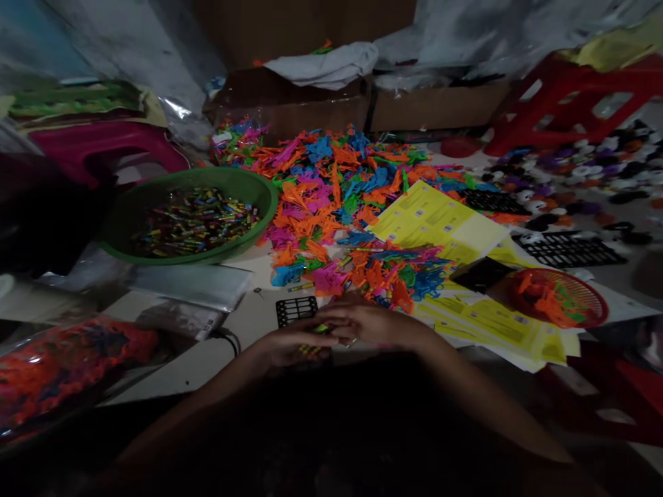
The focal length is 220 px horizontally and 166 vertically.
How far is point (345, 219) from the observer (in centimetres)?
56.0

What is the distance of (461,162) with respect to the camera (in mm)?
846

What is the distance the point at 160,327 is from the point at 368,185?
1.902ft

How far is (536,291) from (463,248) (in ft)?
0.520

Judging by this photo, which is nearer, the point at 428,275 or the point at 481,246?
the point at 428,275

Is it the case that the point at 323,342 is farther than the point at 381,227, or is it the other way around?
the point at 381,227

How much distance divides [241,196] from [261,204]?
7.4 cm

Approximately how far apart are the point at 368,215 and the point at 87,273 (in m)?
0.660

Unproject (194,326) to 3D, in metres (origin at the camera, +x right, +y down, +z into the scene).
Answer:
(-0.251, 0.188, 0.374)

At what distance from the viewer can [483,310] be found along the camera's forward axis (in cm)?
45.9

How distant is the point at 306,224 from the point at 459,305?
0.389 m

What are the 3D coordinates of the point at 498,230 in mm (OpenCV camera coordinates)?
(387, -56, 561)

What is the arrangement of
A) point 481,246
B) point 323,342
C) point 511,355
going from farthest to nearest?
1. point 481,246
2. point 511,355
3. point 323,342

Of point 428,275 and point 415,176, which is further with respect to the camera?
point 415,176

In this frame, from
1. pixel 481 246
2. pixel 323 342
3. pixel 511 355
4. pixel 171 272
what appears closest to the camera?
pixel 323 342

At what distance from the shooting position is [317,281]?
44.9 centimetres

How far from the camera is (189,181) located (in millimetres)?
601

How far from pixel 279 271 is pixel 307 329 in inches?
7.37

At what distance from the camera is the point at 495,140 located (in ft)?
2.789

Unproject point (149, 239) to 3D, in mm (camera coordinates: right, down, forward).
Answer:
(-400, -27, 439)

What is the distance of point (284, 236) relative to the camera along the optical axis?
0.534 metres

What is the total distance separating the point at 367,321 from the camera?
272mm

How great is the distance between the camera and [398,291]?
0.420 m
